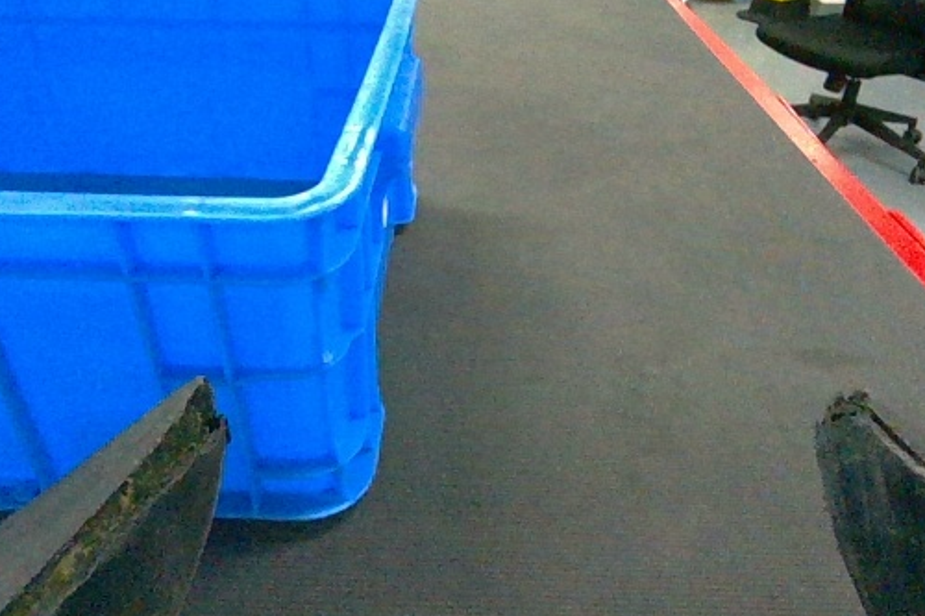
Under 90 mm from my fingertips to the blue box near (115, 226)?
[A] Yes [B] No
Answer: B
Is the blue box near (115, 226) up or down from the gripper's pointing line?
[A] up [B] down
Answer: B
